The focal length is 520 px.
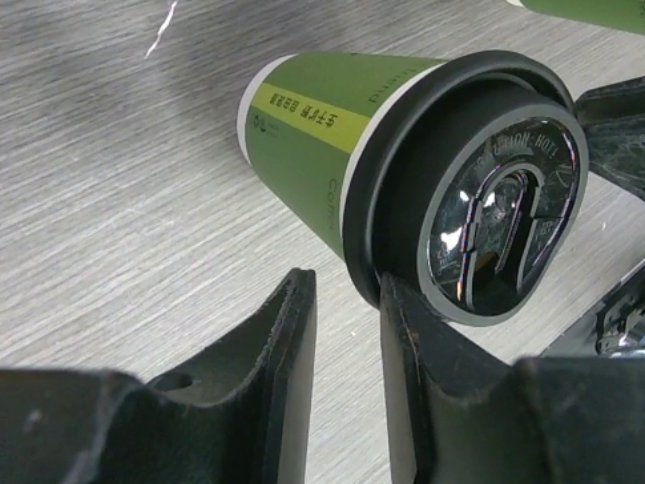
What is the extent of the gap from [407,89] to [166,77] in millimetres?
109

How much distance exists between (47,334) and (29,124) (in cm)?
8.5

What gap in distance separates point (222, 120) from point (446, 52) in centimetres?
13.2

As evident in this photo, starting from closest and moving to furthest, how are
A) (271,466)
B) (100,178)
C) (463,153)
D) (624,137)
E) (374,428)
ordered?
1. (271,466)
2. (463,153)
3. (624,137)
4. (100,178)
5. (374,428)

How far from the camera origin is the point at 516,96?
5.22 inches

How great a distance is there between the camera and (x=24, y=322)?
0.694ft

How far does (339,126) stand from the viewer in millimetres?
149

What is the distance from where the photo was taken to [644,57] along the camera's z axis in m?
0.390

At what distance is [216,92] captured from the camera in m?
0.216

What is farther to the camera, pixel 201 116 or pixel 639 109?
pixel 201 116

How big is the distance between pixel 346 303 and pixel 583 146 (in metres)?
0.182

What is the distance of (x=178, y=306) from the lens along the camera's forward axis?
0.811ft

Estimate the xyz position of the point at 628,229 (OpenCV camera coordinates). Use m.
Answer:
(0.302, -0.012, 0.494)

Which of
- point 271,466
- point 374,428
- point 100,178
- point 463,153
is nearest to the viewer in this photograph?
point 271,466

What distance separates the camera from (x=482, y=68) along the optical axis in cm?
13.4

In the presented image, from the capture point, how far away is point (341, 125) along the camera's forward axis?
0.148 metres

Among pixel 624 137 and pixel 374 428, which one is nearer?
pixel 624 137

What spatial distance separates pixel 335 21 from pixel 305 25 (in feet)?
0.053

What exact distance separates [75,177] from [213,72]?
0.219 ft

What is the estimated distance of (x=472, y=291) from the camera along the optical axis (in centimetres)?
15.6

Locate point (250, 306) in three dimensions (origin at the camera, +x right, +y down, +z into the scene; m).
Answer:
(-0.036, 0.032, 0.271)

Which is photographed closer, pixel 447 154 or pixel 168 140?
pixel 447 154

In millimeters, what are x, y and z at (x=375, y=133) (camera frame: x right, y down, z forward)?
(14, -28, 134)
